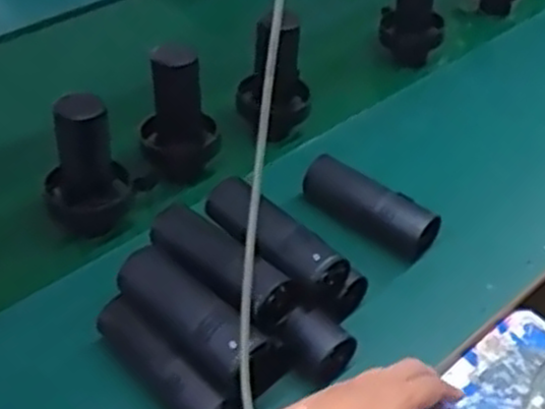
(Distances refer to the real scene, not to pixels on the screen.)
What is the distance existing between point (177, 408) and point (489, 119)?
2.007 ft

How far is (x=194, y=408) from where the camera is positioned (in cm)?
68.1

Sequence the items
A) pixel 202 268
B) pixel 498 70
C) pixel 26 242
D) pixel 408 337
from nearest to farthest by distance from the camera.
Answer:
pixel 202 268, pixel 408 337, pixel 26 242, pixel 498 70

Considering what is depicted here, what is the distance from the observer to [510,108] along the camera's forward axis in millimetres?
1064

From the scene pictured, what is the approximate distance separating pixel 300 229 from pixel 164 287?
0.151 metres

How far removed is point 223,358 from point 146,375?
3.10 inches

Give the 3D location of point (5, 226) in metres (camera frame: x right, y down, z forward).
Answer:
(-0.310, 0.026, 0.898)

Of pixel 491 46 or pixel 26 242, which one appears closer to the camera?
pixel 26 242

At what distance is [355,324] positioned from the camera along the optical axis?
0.807 meters

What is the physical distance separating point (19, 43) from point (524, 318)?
0.845 meters

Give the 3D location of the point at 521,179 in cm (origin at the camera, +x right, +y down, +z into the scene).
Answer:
(31.7, -3.2, 96.7)

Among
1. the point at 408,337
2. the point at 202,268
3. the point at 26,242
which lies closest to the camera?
the point at 202,268

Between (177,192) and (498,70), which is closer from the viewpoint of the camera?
(177,192)

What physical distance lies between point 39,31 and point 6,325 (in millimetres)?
588

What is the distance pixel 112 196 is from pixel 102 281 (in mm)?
105

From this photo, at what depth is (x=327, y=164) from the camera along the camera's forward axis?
913 millimetres

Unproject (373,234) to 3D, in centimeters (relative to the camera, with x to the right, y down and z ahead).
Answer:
(11.8, 3.5, 89.0)

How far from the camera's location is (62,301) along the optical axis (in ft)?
2.632

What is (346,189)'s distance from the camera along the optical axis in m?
0.901

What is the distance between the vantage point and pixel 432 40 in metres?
1.167

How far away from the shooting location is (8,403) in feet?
2.435

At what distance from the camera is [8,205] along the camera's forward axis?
0.903 metres

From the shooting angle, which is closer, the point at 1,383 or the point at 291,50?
the point at 1,383
